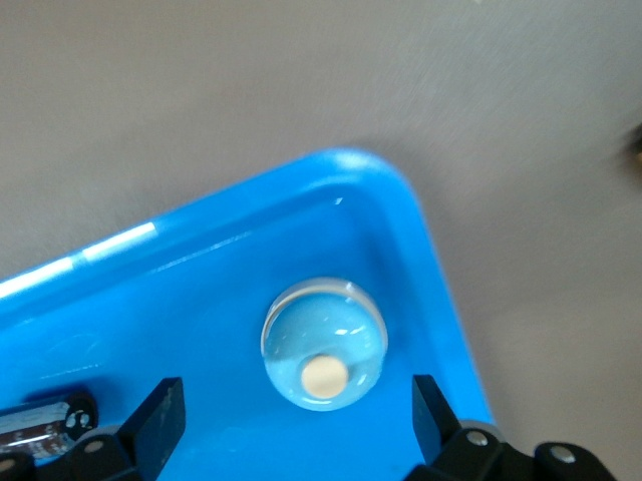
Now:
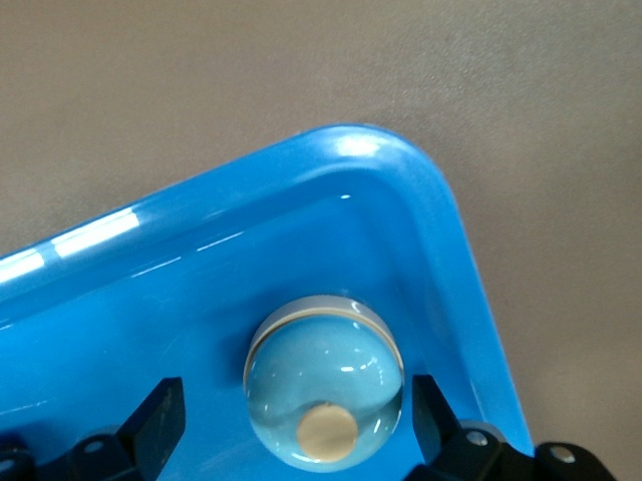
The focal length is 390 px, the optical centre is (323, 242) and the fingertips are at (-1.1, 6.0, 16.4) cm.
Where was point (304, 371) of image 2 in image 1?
[307, 333]
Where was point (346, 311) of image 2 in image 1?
[341, 289]
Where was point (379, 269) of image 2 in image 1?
[366, 257]
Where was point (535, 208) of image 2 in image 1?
[486, 211]
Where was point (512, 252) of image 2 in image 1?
[468, 245]
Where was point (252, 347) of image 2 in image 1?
[268, 317]
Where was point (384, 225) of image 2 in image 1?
[369, 224]
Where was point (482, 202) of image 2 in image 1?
[445, 207]
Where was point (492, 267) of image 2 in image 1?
[451, 257]
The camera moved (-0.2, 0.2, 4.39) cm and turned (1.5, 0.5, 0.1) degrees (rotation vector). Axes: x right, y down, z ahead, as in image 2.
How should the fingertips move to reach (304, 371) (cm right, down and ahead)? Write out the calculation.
Same point in image 1: (307, 333)
Lens distortion: small
Corrected for the turn = (307, 333) rotated by (-1.5, -0.5, -0.1) degrees = (304, 344)
Parallax in y = 344 - 371 = -27 px
Pixels from centre = 344 - 242 = 102 px
Depth = (focal length · move down - pixels from centre · move ahead) / parallax = (390 · 0.2 - 102 · 4.39) / (-27) = (78 - 447.78) / (-27) = -369.78 / (-27) = 13.7 cm
Right of the camera = (x - centre x) · depth / focal length = (304 - 323) · 13.7 / 390 = -0.7 cm
Down from the camera = (y - centre y) · depth / focal length = (371 - 242) · 13.7 / 390 = 4.5 cm
Offset = (right, down, depth) - fingertips = (-0.7, 4.5, 13.7) - (-1.1, 6.0, 16.4) = (0.4, -1.5, -2.7) cm
Between the fingers? maybe
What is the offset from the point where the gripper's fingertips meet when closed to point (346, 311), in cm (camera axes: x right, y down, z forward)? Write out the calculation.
Same point in image 1: (341, 289)
Lens distortion: small
Corrected for the turn = (341, 289) rotated by (-1.5, -0.5, -0.1) degrees = (338, 299)
Parallax in y = 299 - 311 = -12 px
Pixels from centre = 299 - 242 = 57 px
Depth = (focal length · move down - pixels from centre · move ahead) / parallax = (390 · 0.2 - 57 · 4.39) / (-12) = (78 - 250.23) / (-12) = -172.23 / (-12) = 14.4 cm
Right of the camera = (x - centre x) · depth / focal length = (346 - 323) · 14.4 / 390 = 0.8 cm
Down from the camera = (y - centre y) · depth / focal length = (311 - 242) · 14.4 / 390 = 2.5 cm
Offset = (right, down, depth) - fingertips = (0.8, 2.5, 14.4) - (-1.1, 6.0, 16.4) = (1.9, -3.5, -2.0) cm
Between the fingers? no
